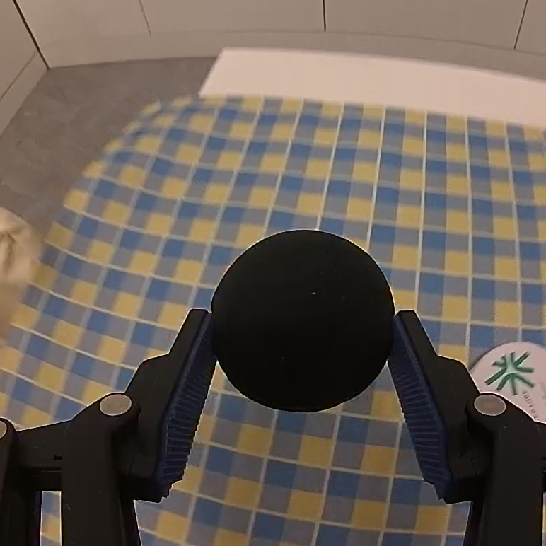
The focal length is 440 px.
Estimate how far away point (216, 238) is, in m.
0.251
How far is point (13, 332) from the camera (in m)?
0.204
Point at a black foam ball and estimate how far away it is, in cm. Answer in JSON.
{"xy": [303, 307], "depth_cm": 11.2}
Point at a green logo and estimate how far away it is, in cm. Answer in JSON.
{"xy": [508, 364], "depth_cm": 18.1}
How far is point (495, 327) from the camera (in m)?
0.208
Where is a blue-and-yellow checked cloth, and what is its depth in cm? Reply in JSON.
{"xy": [300, 533], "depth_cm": 16.0}
